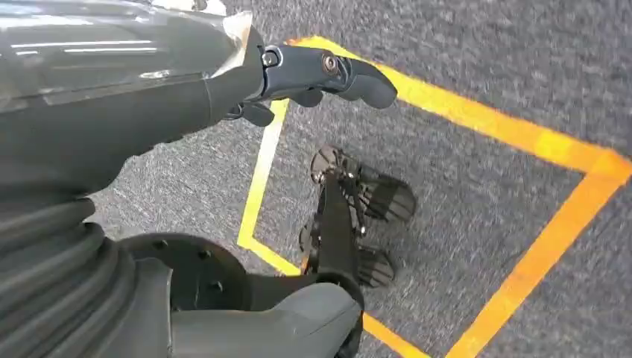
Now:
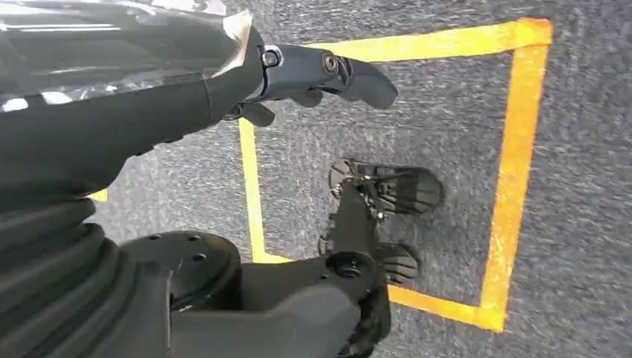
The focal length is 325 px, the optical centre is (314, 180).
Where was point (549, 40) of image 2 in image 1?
[623, 182]
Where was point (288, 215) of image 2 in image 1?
[288, 216]
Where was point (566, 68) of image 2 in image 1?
[628, 212]
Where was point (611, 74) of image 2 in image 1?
out of view
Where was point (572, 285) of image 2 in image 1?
out of view
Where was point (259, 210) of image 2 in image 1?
[261, 200]
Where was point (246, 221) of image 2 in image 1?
[242, 203]
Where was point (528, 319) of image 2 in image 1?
out of view
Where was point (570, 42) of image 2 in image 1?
out of view
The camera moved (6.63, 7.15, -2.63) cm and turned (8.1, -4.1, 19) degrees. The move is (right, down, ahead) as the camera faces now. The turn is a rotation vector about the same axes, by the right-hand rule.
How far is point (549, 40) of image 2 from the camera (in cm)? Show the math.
Same point in image 1: (623, 182)
Lens distortion: small
Corrected for the turn = (623, 182) rotated by (-8.1, 4.1, -19) degrees = (656, 118)
Parallax in x = 656 - 549 = 107 px
Pixels from centre = 656 - 314 = 342 px
Depth = (focal length * move right - pixels from centre * move ahead) / parallax = (325 * 6.63 - 342 * (-2.63)) / 107 = (2154.75 - (-899.46)) / 107 = 3054.21 / 107 = 28.5 cm
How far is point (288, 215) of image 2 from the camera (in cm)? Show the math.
Same point in image 1: (288, 216)
Lens distortion: small
Corrected for the turn = (288, 216) rotated by (-8.1, 4.1, -19) degrees = (332, 266)
Parallax in y = 266 - 215 = 51 px
Pixels from centre = 266 - 180 = 86 px
Depth = (focal length * move down - pixels from centre * move ahead) / parallax = (325 * 7.15 - 86 * (-2.63)) / 51 = (2323.75 - (-226.18)) / 51 = 2549.93 / 51 = 50.0 cm
